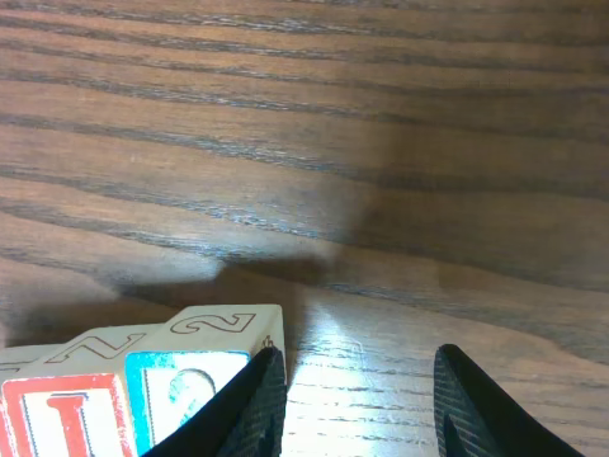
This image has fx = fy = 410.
Is the block at pixel column 187, row 361 sitting left or right of the fingertips?
Answer:
Left.
Give the distance from the end effector fingertips to the cube at pixel column 66, row 395. No need to be exact.
Answer:
7 centimetres.
